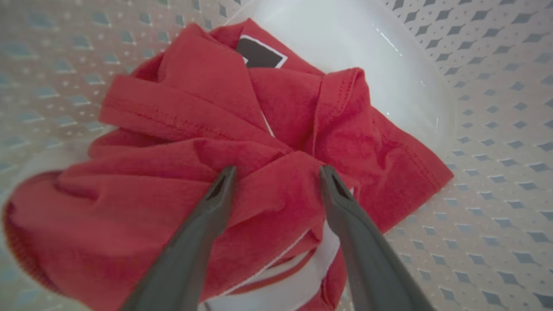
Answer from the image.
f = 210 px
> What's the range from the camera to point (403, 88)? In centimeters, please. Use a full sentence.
The depth of point (403, 88) is 18 cm.
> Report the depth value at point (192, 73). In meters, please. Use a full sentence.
Along the camera's viewing axis, point (192, 73) is 0.11 m out.
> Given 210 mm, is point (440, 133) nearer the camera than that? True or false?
true
